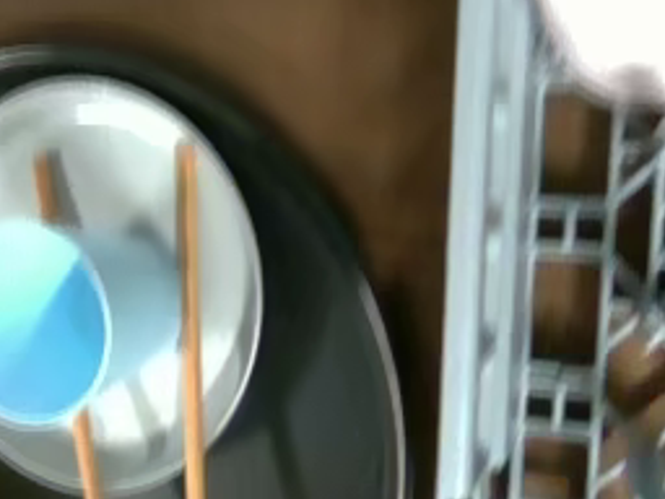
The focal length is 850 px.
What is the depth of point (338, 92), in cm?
35.4
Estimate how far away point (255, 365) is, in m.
0.379
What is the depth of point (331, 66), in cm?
35.4
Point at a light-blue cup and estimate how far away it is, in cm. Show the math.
Position in the image: (58, 297)
Edges: (45, 423), (73, 233)
Size in pixels = √((73 − 45)² + (423 − 233)²) = 192 px
Actual size ≈ 7.2 cm
Depth = focal length × actual size ÷ size in pixels = 850 × 7.2 ÷ 192 = 31.9 cm
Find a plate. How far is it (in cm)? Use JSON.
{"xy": [94, 118], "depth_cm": 38.7}
